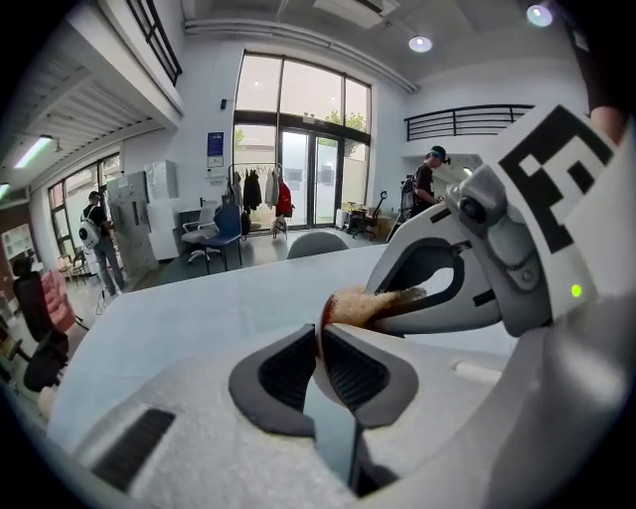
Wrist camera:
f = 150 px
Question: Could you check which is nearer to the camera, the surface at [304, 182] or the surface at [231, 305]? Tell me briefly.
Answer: the surface at [231, 305]

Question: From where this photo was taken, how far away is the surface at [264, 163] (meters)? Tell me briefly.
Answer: Approximately 2.72 metres.

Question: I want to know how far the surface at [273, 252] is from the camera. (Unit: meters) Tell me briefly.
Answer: Approximately 2.48 metres.

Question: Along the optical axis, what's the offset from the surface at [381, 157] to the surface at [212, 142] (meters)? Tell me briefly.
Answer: That's about -1.63 metres.

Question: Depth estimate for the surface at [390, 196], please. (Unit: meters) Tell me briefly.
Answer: Approximately 4.23 metres.

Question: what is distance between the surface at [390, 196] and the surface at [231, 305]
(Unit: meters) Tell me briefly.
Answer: About 4.96 metres.

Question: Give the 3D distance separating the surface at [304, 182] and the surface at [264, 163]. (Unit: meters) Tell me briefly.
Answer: Around 1.07 metres, point to point.

